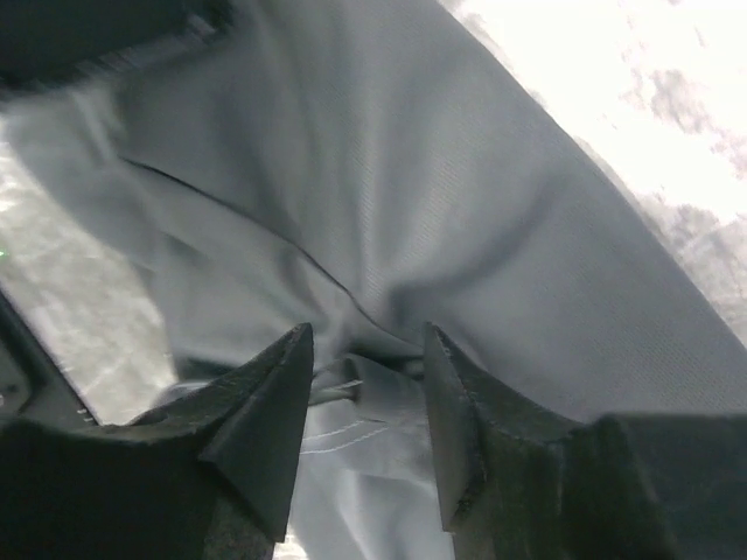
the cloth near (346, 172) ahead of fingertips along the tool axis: 6 cm.
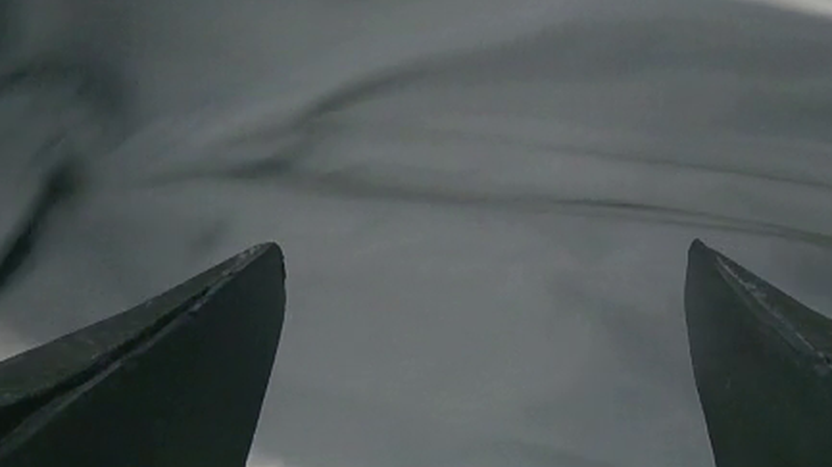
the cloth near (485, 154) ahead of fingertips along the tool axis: 10 cm.
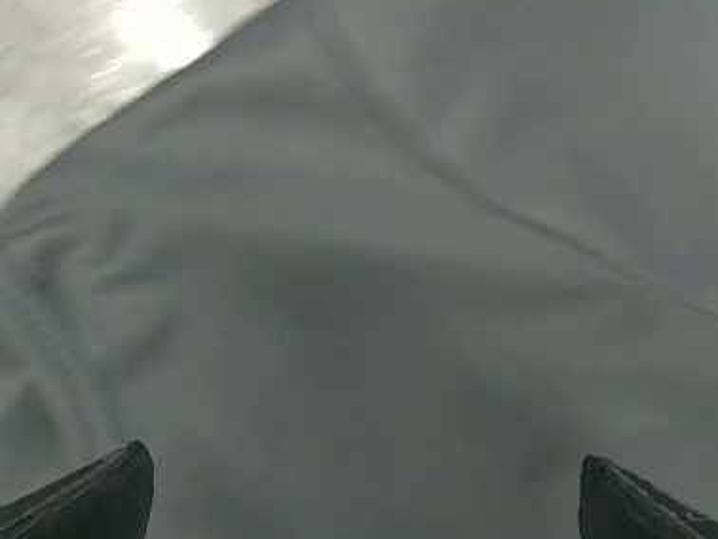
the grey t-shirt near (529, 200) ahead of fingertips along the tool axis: 9 cm.
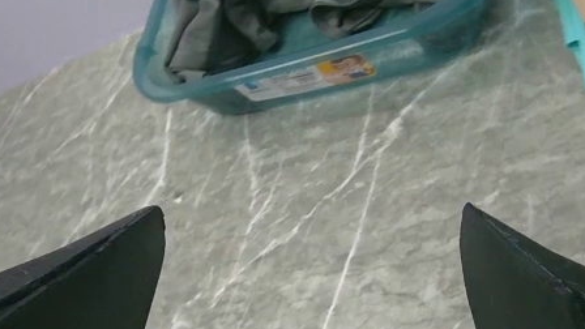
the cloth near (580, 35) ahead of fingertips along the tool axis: 21 cm.
